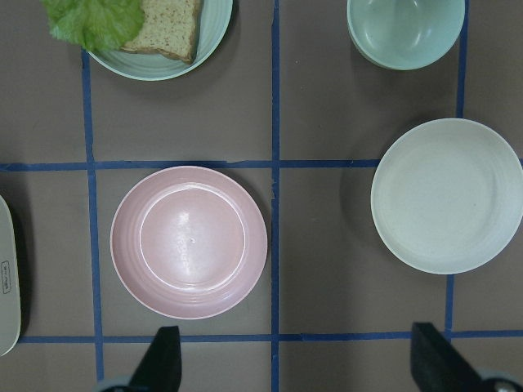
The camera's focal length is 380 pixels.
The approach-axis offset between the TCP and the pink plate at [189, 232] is 344mm.
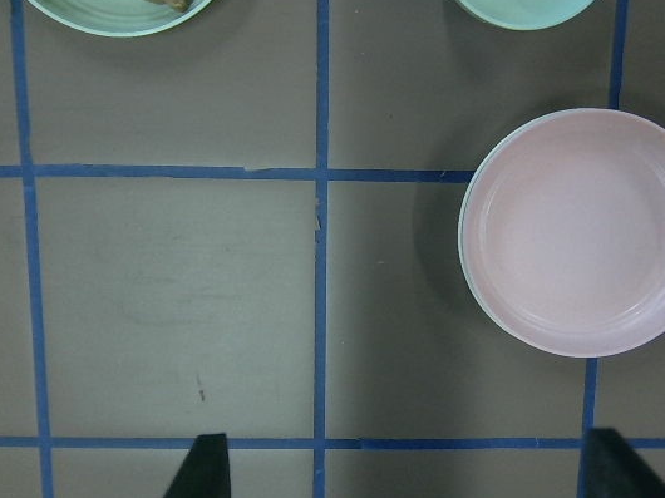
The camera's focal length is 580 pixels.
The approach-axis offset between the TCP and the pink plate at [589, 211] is 336mm.
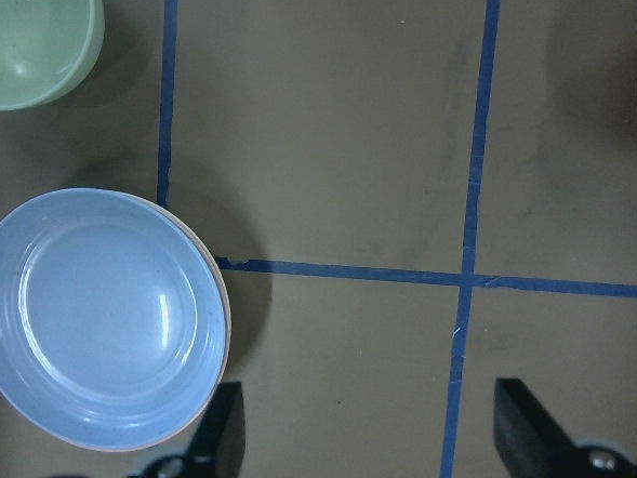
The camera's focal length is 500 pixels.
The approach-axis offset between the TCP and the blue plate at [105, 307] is 238mm.
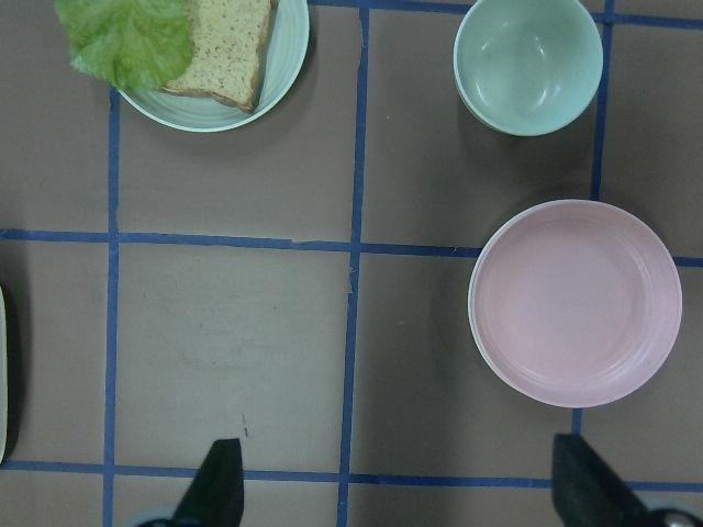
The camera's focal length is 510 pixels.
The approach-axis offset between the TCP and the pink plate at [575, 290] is 357mm.
